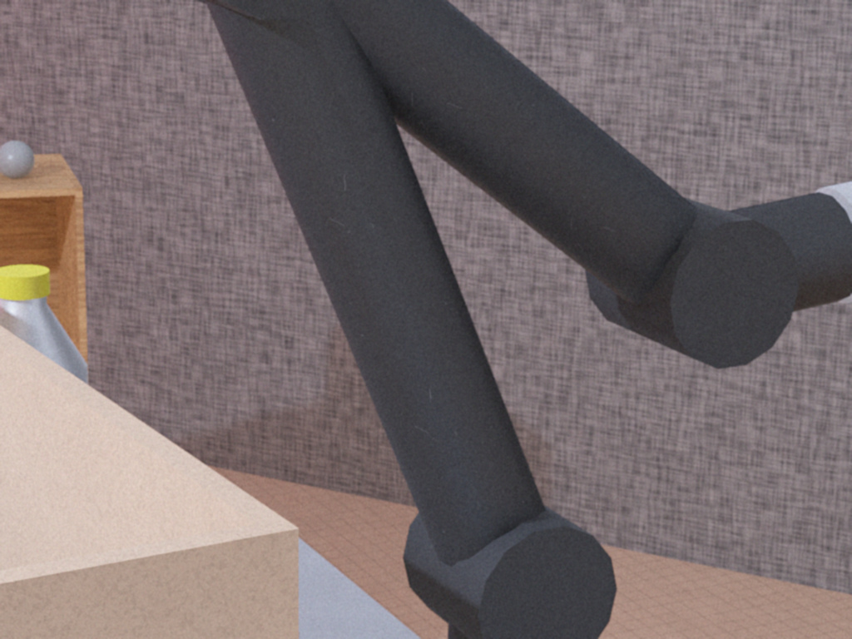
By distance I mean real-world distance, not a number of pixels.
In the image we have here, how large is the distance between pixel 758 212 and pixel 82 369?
433 millimetres

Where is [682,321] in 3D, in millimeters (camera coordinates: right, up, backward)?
(106, -1, -848)

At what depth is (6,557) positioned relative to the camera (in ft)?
2.896

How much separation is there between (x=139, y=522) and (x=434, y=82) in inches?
7.71

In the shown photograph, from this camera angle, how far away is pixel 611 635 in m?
3.434

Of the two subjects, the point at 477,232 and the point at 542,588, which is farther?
the point at 477,232

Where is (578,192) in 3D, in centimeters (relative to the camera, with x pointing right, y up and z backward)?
(6.1, 5.0, -81.8)

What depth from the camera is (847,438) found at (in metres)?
3.561

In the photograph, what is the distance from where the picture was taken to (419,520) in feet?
2.855

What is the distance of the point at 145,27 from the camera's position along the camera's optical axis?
4.099 meters

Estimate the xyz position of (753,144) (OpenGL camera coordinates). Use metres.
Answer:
(0.560, 0.300, -3.529)

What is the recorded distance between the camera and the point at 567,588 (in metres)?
0.832

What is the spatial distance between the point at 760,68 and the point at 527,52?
1.448 feet

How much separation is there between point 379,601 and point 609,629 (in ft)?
1.320

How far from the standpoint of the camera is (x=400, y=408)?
80.3 centimetres

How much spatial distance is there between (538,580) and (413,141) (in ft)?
10.050

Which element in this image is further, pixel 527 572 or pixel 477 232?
pixel 477 232

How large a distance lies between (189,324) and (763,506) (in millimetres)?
1251

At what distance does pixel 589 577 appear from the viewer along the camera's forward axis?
0.836 metres

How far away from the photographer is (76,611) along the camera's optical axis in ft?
2.021

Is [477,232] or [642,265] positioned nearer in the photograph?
[642,265]
